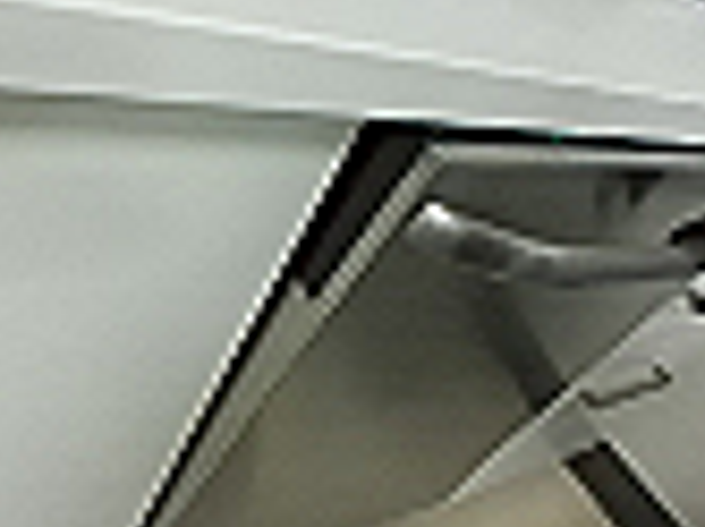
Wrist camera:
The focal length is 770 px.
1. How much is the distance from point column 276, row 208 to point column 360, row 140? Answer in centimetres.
About 6.7 cm
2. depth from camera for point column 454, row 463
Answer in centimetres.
About 114.1 cm
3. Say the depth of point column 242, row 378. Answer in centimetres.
About 59.6 cm
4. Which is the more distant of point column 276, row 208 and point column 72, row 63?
Point column 276, row 208
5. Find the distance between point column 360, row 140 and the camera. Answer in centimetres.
About 47.3 cm
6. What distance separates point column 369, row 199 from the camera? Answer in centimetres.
About 49.3 cm
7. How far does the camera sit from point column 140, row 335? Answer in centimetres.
About 49.9 cm
